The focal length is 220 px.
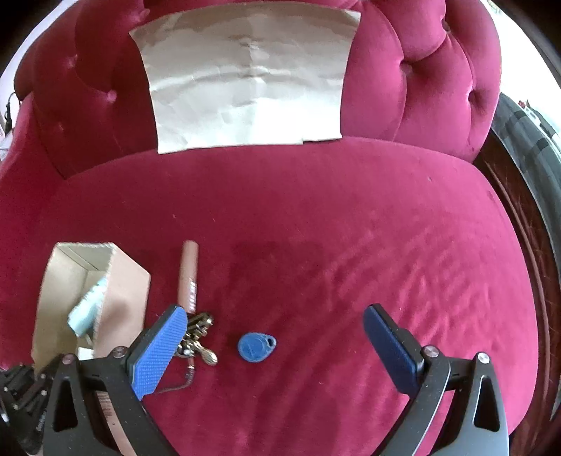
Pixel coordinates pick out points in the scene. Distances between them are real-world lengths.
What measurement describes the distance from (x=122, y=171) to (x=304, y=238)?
0.34 meters

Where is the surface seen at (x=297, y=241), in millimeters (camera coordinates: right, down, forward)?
(20, -2, 218)

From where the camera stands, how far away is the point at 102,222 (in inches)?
9.47

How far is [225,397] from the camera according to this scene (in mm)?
149

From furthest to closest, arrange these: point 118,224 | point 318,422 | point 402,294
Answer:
1. point 118,224
2. point 402,294
3. point 318,422

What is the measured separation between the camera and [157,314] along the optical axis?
18.3 cm

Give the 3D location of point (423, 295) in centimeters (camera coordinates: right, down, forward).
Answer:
(15.4, 5.5, 18.5)

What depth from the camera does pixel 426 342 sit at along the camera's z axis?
16.3cm

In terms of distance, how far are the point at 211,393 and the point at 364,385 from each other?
13.7 centimetres

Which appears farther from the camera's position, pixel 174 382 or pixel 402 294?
pixel 402 294

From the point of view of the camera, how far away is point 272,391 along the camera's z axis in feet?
0.50

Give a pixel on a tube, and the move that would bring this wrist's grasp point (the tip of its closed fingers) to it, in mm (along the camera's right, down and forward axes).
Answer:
(188, 276), offset (-84, -5, 60)

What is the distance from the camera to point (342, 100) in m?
0.27

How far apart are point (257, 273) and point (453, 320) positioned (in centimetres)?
22.6

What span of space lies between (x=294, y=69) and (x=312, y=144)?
0.12 meters

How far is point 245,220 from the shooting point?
0.23 meters

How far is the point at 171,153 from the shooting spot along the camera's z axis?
305 millimetres

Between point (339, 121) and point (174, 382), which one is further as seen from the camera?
point (339, 121)

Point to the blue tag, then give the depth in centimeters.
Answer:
(256, 346), 16.9 centimeters
